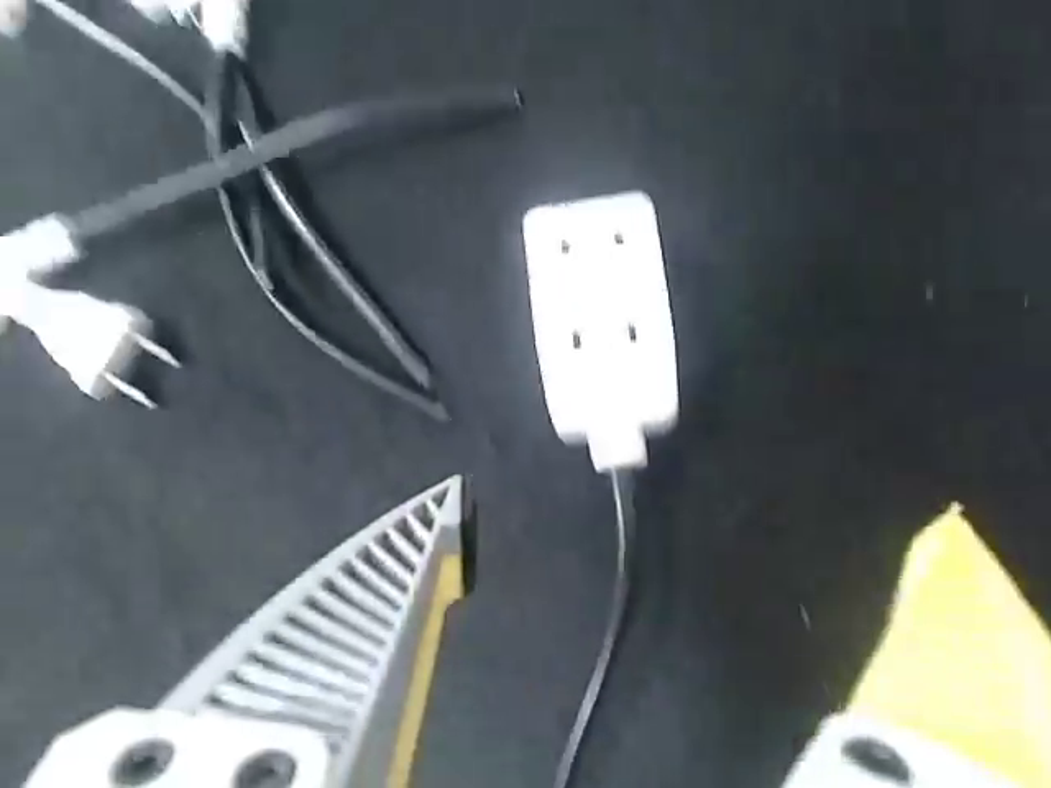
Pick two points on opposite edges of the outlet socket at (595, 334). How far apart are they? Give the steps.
Real span: about 2.9 cm
Edge pixels: (536, 342), (672, 325)
Span in pixels = sqrt((672 - 536)^2 + (342 - 325)^2) = 137 px
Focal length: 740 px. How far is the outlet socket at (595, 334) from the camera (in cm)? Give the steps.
Distance = focal length * real span / span in pixels = 740 * 2.9 / 137 = 15.7 cm
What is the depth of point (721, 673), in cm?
16.8
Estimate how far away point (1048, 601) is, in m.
0.16
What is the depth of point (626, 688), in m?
0.17
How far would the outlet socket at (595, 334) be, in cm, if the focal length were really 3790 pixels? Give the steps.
Distance = focal length * real span / span in pixels = 3790 * 2.9 / 137 = 80.2 cm
